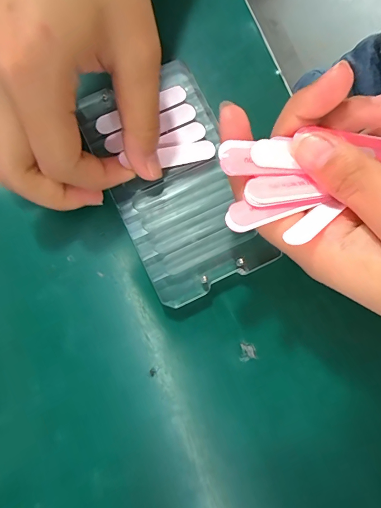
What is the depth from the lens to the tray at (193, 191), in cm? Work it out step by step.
Opposite edges: (104, 88), (204, 296)
Real size parallel to the image plane ≈ 12.2 cm
Apparent size = √((204 − 104)² + (296 − 88)²) = 231 px
Focal length ≈ 350 px
Distance from the camera = focal length × real size ÷ apparent size = 350 × 12.2 ÷ 231 = 18.5 cm
